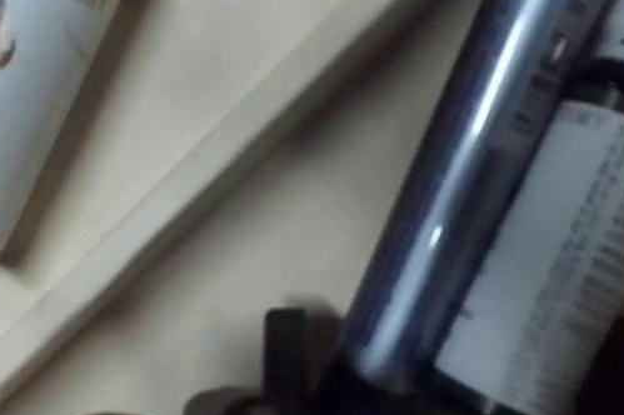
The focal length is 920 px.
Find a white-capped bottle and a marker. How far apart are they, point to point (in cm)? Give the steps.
White-capped bottle: pixel (568, 260), depth ≈ 15.1 cm
Marker: pixel (473, 148), depth ≈ 15.3 cm
Gap across the image ≈ 2.4 cm
Depth gap = 15.3 − 15.1 = 0.2 cm
Total distance = √(gap across the image² + depth gap²) = √(2.4² + 0.2²) = 2.4 cm
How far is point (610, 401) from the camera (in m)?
0.153
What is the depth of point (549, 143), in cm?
15.4
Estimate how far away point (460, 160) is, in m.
0.154
